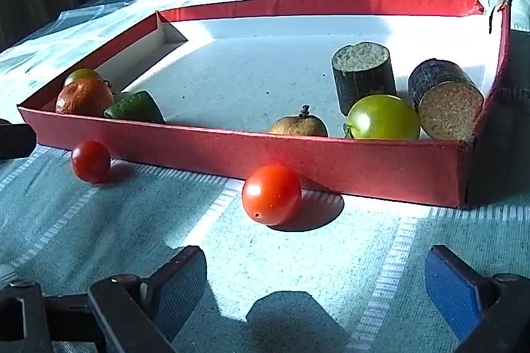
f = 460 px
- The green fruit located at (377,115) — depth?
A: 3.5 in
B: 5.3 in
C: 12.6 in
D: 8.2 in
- D
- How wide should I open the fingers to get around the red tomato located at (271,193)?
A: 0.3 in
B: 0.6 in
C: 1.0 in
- C
